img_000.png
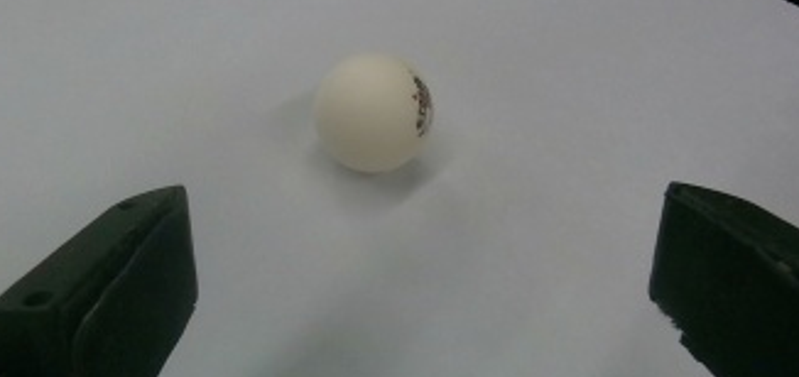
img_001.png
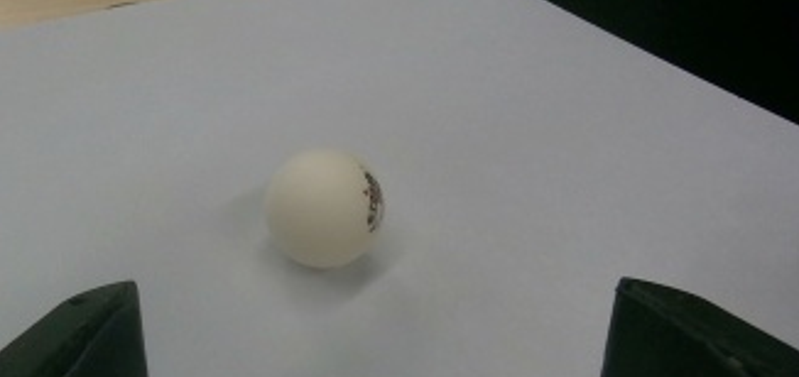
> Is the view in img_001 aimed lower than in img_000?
No.
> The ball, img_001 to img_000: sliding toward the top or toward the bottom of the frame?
Toward the top.
